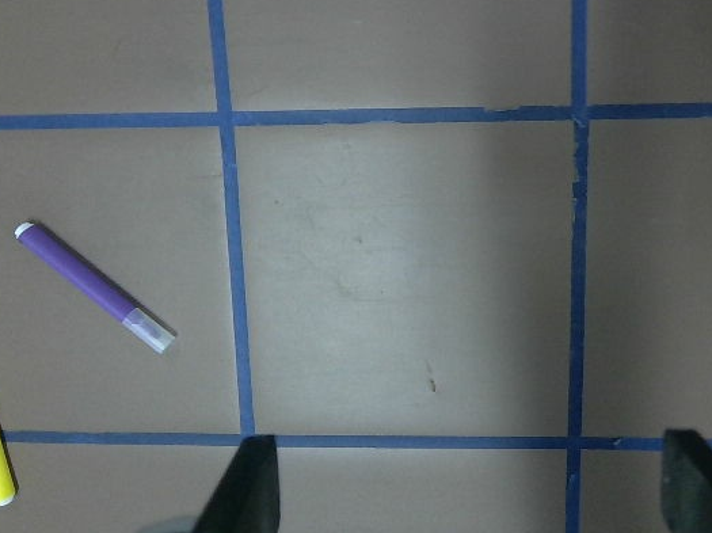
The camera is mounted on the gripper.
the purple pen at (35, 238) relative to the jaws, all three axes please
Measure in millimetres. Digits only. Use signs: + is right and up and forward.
(-283, 13, 283)
